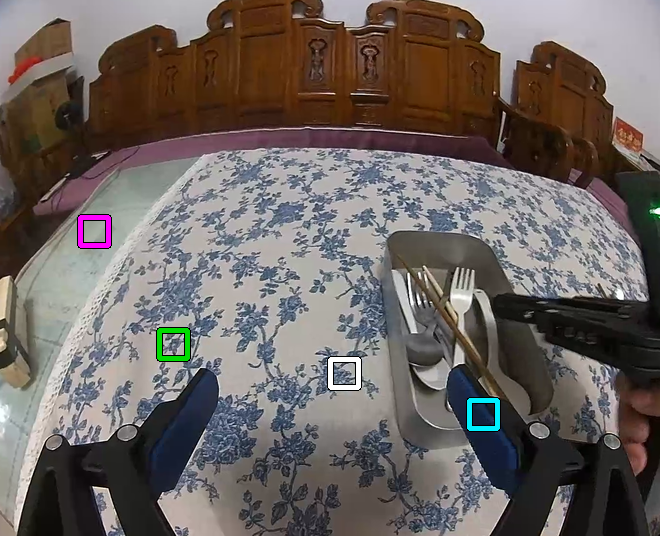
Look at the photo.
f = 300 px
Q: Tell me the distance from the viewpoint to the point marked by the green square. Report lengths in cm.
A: 26.2 centimeters
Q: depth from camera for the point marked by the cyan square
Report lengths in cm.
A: 7.8 centimeters
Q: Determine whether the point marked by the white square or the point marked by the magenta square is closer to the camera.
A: the point marked by the white square
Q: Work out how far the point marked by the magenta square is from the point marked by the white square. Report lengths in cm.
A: 51.6 centimeters
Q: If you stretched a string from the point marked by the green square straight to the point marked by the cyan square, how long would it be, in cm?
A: 27.9 centimeters
